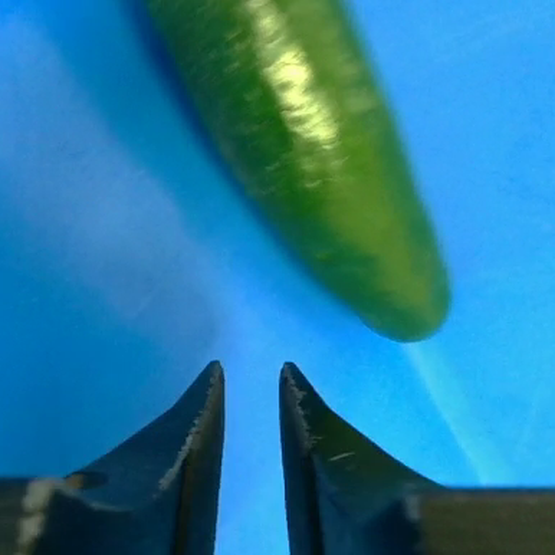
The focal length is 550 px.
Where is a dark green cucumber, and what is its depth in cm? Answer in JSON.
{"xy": [278, 76], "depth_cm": 13.6}
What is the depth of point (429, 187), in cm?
18.6
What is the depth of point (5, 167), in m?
0.136
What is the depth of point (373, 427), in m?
0.224
